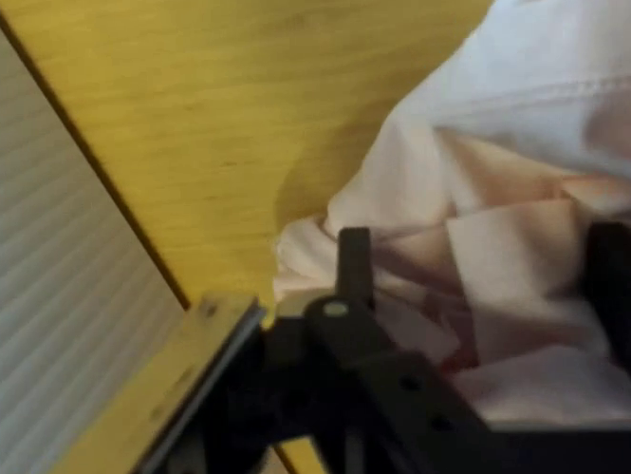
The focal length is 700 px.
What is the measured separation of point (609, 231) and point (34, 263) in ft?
0.494

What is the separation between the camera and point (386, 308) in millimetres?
155

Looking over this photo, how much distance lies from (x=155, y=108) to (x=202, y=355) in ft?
0.411

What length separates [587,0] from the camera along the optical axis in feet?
0.412

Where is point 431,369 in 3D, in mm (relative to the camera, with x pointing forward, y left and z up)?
(99, -17, -19)

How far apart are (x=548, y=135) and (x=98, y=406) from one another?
0.468 ft

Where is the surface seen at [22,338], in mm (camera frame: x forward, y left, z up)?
(187, 75, -26)

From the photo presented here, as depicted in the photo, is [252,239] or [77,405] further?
[252,239]

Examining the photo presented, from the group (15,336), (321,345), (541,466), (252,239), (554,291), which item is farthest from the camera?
(252,239)

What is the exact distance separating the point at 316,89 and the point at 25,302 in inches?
3.84

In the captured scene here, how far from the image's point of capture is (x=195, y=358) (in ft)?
0.363

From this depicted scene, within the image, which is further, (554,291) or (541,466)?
(554,291)

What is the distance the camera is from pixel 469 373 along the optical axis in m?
0.147

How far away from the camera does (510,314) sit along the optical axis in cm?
14.7

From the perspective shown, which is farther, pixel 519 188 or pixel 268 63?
pixel 268 63

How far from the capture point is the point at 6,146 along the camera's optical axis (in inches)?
8.00

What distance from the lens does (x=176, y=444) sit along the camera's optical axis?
0.093m

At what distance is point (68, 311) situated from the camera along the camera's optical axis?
204 mm

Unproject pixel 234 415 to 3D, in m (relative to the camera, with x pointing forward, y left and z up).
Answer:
(0.115, 0.013, -0.029)

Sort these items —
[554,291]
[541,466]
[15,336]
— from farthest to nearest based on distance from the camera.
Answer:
[15,336] > [554,291] > [541,466]

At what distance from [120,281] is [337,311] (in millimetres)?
121

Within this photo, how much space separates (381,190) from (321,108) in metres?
0.048

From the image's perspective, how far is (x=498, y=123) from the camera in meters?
0.139
